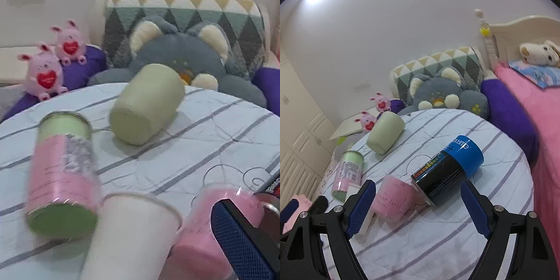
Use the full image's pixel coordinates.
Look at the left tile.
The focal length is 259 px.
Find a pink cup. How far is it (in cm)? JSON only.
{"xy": [201, 237], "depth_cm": 17.3}
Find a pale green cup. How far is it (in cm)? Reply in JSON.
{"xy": [146, 103], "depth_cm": 30.8}
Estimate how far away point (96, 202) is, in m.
0.215
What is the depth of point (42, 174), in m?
0.221
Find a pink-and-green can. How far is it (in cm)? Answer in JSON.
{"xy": [64, 183], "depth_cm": 21.1}
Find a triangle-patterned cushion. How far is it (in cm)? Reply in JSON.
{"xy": [184, 13], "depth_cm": 89.6}
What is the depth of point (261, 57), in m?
0.839
